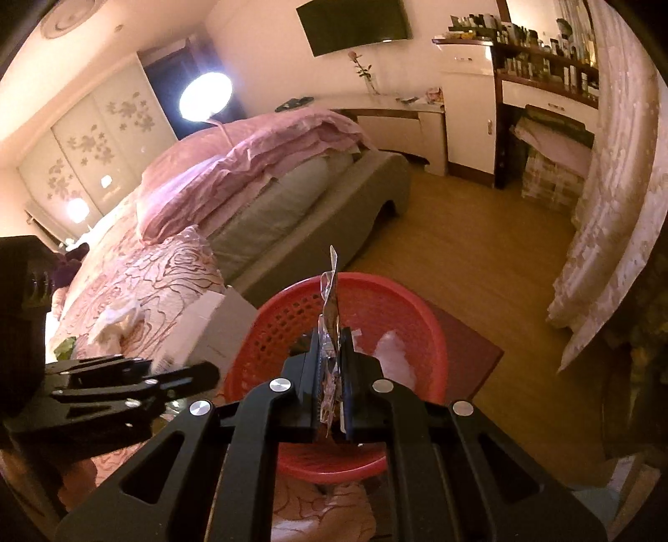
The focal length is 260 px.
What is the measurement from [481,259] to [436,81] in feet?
3.980

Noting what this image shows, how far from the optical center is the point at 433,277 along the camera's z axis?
889 mm

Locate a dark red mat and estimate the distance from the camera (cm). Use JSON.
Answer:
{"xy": [472, 346], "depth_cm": 35.1}

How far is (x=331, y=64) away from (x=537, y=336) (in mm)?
2296

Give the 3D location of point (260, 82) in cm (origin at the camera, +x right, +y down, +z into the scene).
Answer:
(-85.5, -231.4, 237.4)

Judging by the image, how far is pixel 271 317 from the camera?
27.8 centimetres

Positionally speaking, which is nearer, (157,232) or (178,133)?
(157,232)

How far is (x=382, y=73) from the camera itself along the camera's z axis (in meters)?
1.398

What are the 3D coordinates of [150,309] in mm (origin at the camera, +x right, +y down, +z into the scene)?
(-225, 43, 259)

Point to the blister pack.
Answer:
[332,292]

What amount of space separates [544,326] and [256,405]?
91.3cm

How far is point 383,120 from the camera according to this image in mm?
1297

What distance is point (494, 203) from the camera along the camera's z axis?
105.0 cm

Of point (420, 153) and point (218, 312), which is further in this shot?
point (420, 153)

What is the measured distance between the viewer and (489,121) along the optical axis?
2.843ft

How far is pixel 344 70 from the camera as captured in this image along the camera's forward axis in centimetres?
159.0

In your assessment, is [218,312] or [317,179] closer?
[218,312]

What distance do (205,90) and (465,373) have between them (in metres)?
1.118

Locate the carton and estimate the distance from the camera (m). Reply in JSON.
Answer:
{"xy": [213, 329], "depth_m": 0.153}

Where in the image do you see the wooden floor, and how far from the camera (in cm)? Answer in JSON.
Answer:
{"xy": [480, 259], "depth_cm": 87.7}

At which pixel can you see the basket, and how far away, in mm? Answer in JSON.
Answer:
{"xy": [397, 300], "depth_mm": 245}

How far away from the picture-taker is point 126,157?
2.333 meters
